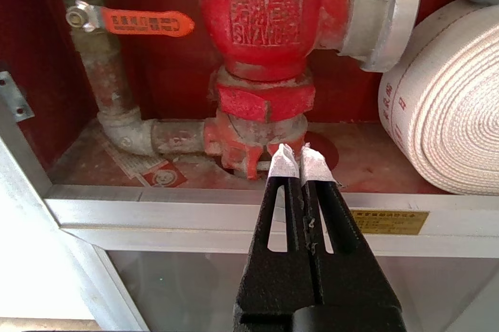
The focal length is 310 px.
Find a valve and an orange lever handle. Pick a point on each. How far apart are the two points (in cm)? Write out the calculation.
Valve: pixel (87, 16), depth ~ 23.5 cm
Orange lever handle: pixel (131, 22), depth ~ 22.2 cm
Offset across the image ~ 4.1 cm
Depth offset = 23.5 - 22.2 = 1.3 cm
Straight-line distance = sqrt(offset across the image**2 + depth offset**2) = sqrt(4.1**2 + 1.3**2) = 4.3 cm
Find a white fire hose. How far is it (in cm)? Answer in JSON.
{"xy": [476, 93], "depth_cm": 24.8}
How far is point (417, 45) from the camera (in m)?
0.275
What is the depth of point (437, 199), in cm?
28.8
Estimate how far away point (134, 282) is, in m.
0.370
